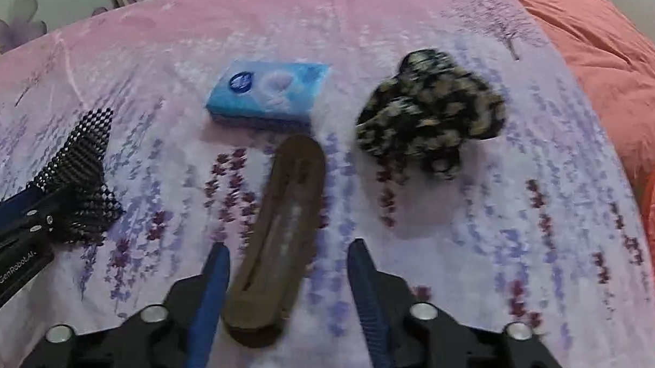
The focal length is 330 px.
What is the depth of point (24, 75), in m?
0.368
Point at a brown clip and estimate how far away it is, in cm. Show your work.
Pixel: (277, 235)
Edge pixels: (251, 231), (316, 253)
Size in pixels = √((316 − 251)² + (253 − 231)²) = 69 px
Physical size ≈ 3.2 cm
Depth = focal length × physical size / size in pixels = 330 × 3.2 / 69 = 15.3 cm
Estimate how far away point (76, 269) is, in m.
0.166
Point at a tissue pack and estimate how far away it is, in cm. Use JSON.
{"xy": [269, 92], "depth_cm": 19.8}
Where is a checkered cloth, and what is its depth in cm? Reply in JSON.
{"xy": [81, 162], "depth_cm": 21.2}
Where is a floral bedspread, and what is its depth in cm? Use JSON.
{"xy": [480, 248], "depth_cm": 14.1}
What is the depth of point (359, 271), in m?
0.098
